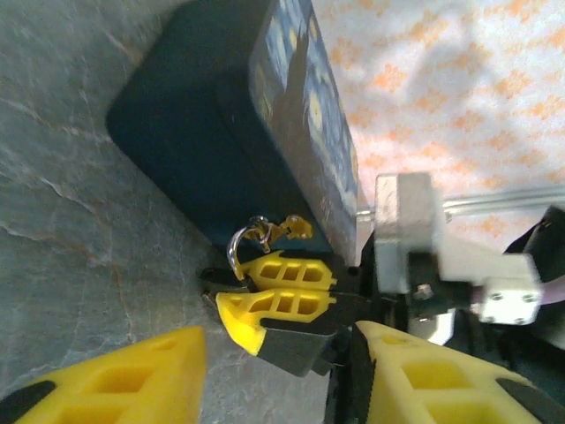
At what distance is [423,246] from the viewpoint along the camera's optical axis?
0.126 metres

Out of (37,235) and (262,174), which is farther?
(262,174)

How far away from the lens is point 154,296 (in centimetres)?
17.1

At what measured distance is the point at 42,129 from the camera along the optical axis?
127 millimetres

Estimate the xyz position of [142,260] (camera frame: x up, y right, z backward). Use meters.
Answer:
(-0.023, -0.065, -0.166)

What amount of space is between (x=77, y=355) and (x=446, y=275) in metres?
0.139

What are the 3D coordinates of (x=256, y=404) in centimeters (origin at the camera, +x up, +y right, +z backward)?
(-13.9, -1.6, -25.2)

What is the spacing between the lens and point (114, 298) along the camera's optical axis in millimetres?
149

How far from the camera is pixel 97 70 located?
15.2 centimetres

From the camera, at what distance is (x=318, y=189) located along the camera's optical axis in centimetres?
18.5

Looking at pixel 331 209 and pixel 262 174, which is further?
pixel 331 209

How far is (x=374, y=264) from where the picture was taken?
0.190m

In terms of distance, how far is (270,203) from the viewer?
0.562 ft

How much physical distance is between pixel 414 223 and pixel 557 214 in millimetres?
94

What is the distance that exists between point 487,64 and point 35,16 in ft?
2.017

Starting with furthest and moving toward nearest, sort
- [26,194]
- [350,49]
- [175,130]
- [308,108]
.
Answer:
[350,49] > [308,108] > [175,130] > [26,194]

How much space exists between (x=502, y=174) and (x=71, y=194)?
86.6 cm

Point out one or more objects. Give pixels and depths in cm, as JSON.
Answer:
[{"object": "tin", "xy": [203, 132], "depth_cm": 14.0}, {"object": "shackle", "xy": [232, 249], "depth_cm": 17.6}]
